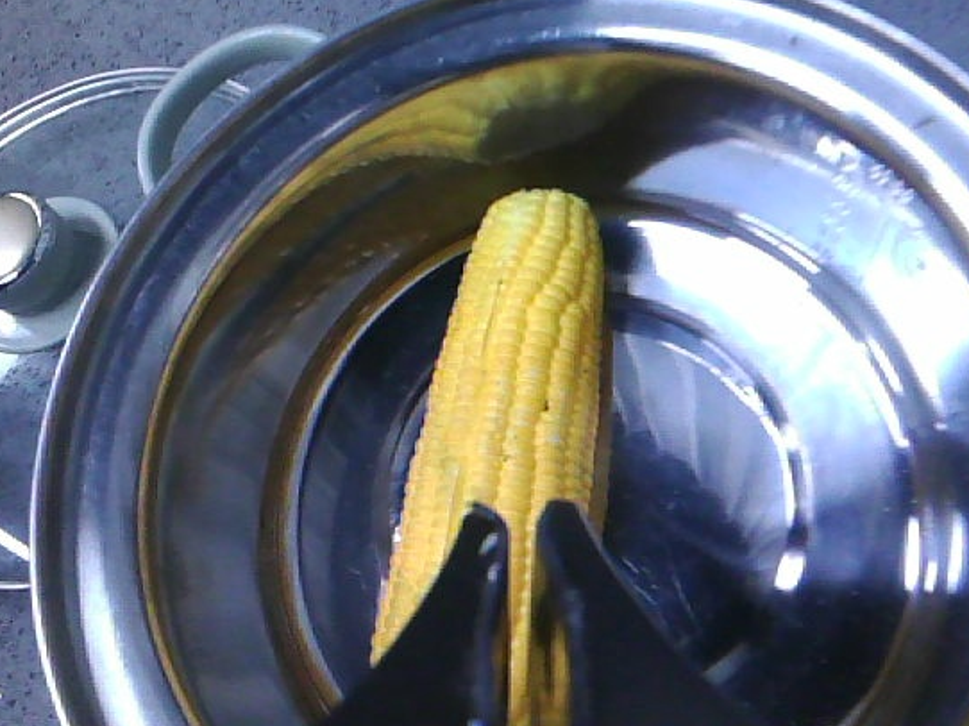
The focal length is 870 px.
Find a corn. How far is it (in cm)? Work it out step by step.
Pixel: (512, 408)
Edges: (415, 452), (591, 471)
Span in the image = sqrt((591 - 415)^2 + (471 - 452)^2) = 177 px
Real span: about 4.8 cm
Distance from the camera = focal length * real span / span in the image = 870 * 4.8 / 177 = 23.6 cm
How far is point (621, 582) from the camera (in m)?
0.09
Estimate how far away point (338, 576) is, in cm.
26.1
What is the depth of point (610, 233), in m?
0.28
